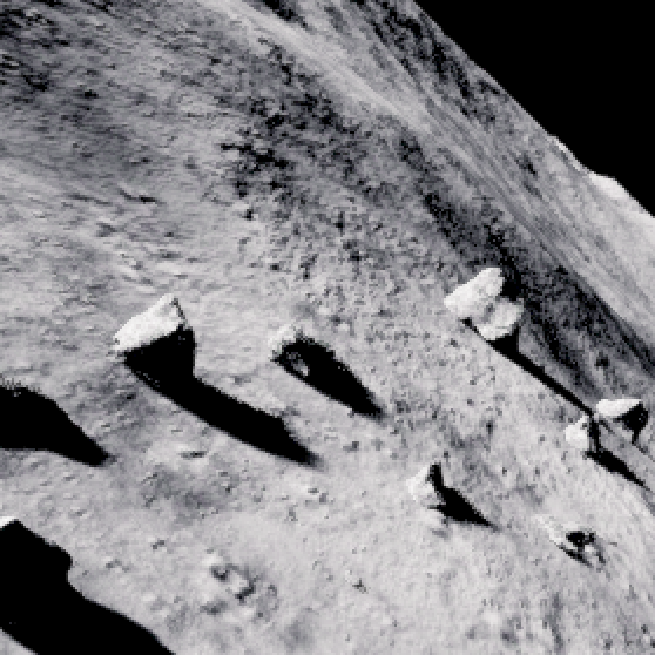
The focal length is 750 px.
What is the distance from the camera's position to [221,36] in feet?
226

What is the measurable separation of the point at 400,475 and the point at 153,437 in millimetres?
10422

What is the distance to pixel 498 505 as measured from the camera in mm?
28990

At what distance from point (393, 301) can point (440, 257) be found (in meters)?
21.5

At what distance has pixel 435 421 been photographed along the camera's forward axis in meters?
33.9

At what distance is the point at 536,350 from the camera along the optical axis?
67755mm

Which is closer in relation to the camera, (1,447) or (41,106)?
(1,447)

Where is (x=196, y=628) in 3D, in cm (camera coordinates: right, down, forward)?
(-217, 515, 1279)

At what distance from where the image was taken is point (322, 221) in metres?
53.0

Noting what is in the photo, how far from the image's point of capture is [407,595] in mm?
18332

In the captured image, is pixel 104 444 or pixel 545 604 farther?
pixel 545 604

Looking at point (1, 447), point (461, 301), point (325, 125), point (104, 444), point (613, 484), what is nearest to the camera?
point (1, 447)

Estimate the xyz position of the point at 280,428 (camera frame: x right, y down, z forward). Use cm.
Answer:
(-136, 329, 2418)

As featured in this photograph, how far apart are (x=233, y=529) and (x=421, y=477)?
33.3 ft

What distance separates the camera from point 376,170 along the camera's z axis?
247ft

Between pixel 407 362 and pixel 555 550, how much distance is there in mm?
14924

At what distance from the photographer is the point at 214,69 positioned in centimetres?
6119

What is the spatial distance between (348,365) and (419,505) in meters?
10.6

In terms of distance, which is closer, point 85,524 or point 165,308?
point 85,524

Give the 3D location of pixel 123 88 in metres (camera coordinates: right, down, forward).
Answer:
(-11.30, -13.52, 46.38)

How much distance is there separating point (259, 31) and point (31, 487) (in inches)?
3068

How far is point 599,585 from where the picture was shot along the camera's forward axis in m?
27.0

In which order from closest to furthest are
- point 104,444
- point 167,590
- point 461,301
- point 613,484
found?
point 167,590 < point 104,444 < point 613,484 < point 461,301
